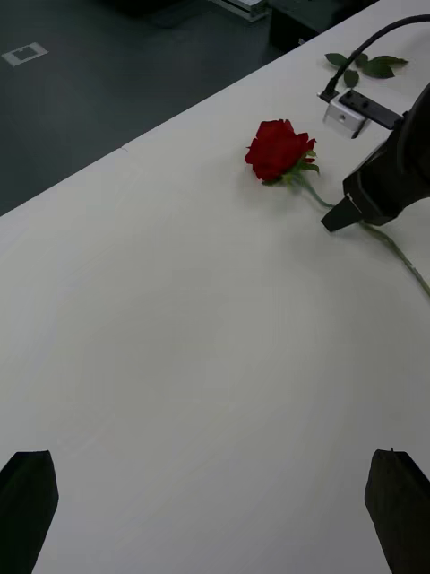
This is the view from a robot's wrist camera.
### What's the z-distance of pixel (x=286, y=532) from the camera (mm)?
Around 283 mm.

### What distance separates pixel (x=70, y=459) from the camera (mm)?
Around 306 mm.

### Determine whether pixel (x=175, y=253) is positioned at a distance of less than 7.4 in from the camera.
No.

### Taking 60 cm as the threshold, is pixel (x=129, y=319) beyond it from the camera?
No.

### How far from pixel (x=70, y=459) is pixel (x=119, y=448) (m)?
Around 0.043 m.

